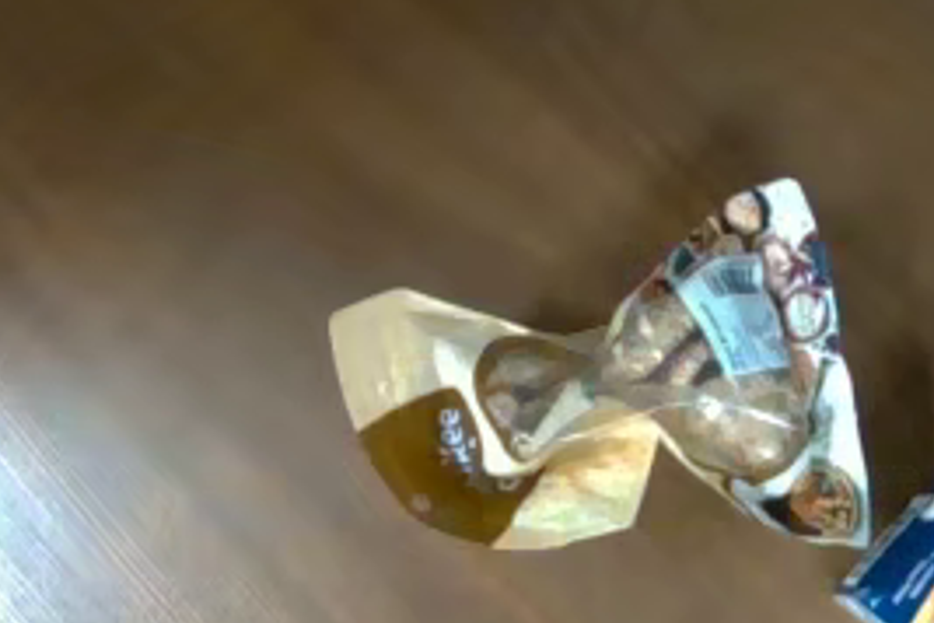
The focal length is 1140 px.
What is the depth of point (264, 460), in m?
0.50
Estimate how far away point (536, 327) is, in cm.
49.8
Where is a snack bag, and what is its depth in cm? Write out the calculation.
Position in the image: (515, 418)
Edges: (366, 449), (840, 359)
Size in the image = √((840 - 366)² + (449 - 359)²) = 482 px
True size ≈ 18.6 cm
Depth = focal length × true size / size in the image = 1140 × 18.6 / 482 = 44.0 cm
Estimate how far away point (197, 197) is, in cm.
53.2
